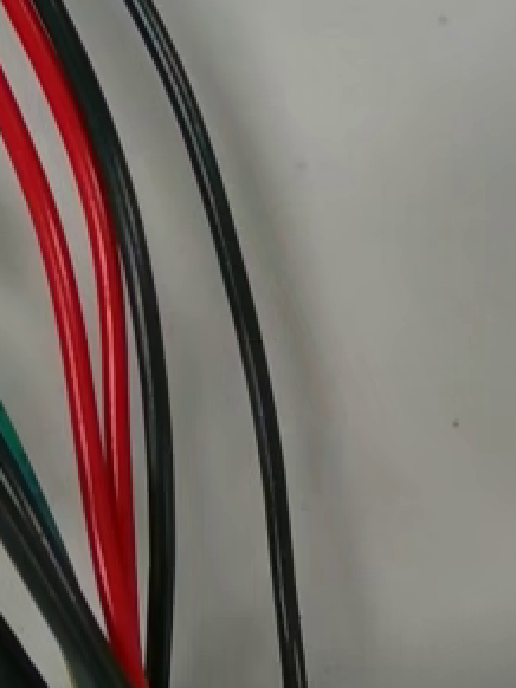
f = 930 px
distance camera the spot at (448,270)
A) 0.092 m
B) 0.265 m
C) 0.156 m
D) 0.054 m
A)
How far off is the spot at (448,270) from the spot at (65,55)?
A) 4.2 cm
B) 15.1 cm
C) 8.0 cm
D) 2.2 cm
A)
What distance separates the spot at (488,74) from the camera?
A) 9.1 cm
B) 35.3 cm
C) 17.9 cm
A)
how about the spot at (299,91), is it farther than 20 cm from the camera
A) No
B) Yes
A)
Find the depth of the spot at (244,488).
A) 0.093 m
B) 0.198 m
A)
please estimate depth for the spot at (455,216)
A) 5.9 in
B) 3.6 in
B)
